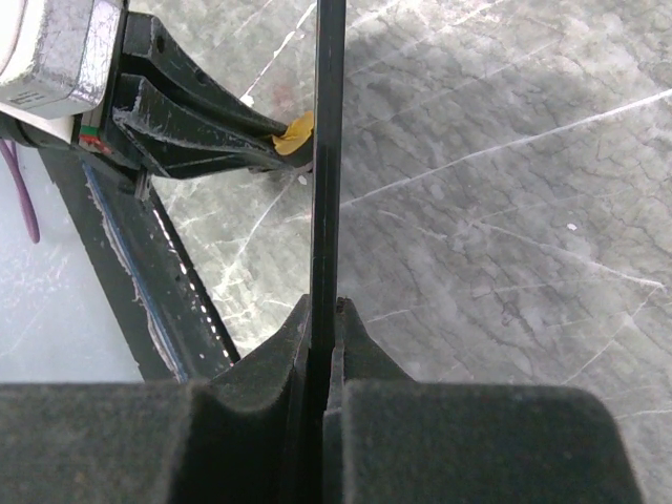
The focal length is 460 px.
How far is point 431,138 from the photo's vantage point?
261mm

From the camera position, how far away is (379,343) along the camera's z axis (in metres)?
0.290

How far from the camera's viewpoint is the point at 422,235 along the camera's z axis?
268 millimetres

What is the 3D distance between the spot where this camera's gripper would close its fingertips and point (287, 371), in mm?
65

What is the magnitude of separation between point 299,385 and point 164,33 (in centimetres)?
19.3

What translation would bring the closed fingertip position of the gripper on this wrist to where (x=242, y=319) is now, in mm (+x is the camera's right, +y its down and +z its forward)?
(-71, 35, 209)

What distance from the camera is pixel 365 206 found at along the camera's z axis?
28.8 centimetres

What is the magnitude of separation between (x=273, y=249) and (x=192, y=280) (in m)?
0.098

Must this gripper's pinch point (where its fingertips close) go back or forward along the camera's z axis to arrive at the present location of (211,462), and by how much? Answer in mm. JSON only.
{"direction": "back", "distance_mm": 111}

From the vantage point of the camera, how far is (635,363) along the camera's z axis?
0.695ft

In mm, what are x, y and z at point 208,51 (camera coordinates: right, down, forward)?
(-100, -157, 357)

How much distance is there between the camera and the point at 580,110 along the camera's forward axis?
0.711 feet

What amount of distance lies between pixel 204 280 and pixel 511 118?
0.265 meters

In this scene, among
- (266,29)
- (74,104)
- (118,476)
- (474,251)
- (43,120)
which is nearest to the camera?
(118,476)

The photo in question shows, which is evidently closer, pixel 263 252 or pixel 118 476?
pixel 118 476

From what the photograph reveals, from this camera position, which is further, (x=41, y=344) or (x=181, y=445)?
(x=41, y=344)

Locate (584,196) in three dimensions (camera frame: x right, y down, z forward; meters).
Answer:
(0.121, -0.027, 0.219)

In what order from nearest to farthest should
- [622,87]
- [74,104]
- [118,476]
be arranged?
1. [118,476]
2. [74,104]
3. [622,87]

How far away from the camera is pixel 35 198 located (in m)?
0.534

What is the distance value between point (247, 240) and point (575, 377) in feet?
0.775

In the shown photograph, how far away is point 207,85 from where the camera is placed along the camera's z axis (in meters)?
0.239

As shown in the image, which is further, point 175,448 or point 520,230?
point 520,230

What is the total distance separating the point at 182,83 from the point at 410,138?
0.128 meters

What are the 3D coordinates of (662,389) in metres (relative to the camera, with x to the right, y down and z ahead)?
(0.152, 0.064, 0.207)

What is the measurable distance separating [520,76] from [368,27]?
0.329 ft

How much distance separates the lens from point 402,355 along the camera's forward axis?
0.282m

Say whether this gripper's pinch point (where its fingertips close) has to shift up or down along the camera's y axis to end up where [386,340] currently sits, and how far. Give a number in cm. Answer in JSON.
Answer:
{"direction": "down", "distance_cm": 3.8}
